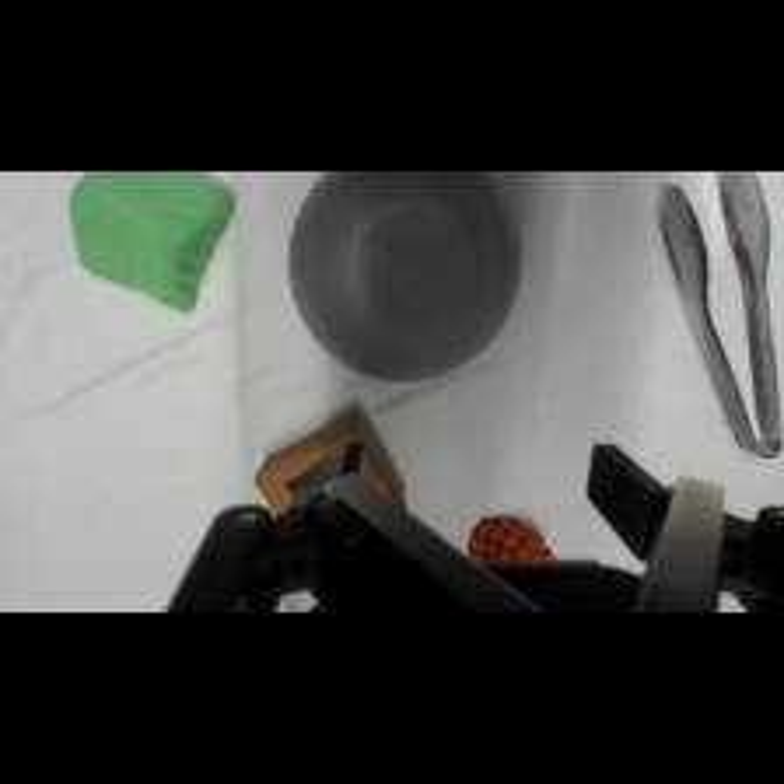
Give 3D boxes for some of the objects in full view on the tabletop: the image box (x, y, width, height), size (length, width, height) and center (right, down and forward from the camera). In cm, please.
1. gray bowl: [290, 172, 232, 210]; [15.0, 13.2, 6.7]; [1.0, -7.6, 29.7] cm

